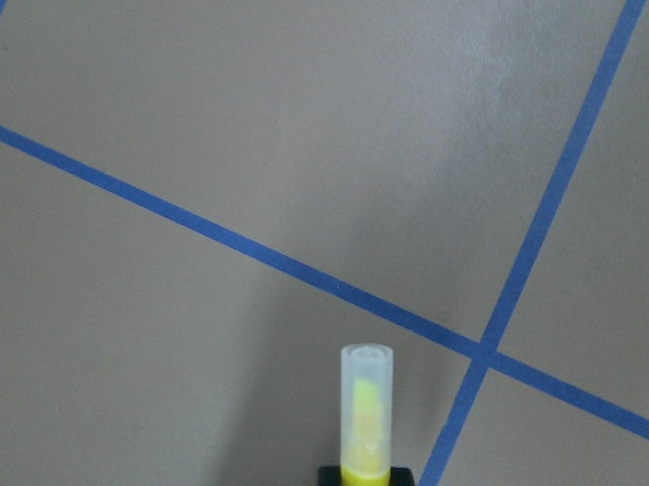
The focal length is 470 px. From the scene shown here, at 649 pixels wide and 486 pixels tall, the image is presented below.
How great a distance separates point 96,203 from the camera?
31.5 centimetres

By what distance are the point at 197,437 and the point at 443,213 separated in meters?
0.21

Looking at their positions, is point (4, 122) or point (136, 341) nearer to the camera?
point (136, 341)

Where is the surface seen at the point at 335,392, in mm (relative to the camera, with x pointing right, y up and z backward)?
(6, -91, -281)

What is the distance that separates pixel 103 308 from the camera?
309 mm

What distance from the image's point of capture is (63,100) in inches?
12.79

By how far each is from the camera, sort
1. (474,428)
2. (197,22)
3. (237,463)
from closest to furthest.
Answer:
1. (474,428)
2. (237,463)
3. (197,22)

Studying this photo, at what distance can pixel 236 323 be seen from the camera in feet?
0.96

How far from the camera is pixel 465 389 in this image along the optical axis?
269 millimetres

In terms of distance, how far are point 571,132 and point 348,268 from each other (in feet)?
0.50

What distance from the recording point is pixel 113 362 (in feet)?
1.00

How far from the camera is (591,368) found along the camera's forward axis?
10.20 inches

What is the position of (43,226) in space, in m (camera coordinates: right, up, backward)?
(-0.193, 0.010, -0.320)

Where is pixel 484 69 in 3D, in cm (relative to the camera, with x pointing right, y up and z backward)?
(9.5, 10.3, -28.0)

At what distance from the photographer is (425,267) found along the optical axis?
0.28m

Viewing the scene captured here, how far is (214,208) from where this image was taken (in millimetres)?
301

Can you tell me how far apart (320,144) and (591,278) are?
17.6 cm

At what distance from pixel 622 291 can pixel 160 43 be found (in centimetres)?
32.5

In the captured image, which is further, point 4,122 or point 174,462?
point 4,122

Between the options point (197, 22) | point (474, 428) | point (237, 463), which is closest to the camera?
point (474, 428)

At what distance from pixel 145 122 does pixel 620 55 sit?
0.29 meters
